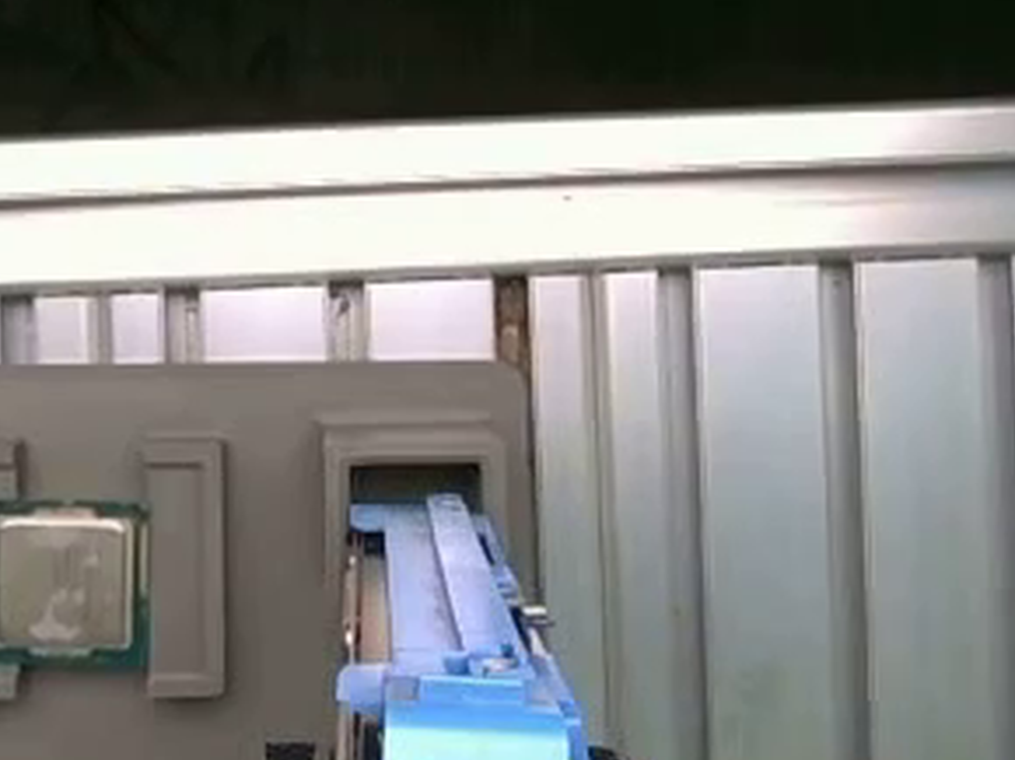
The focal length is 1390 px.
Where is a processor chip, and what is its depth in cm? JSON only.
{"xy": [64, 558], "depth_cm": 31.3}
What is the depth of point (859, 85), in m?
1.181
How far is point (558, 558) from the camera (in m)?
0.338
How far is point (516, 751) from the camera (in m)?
0.129
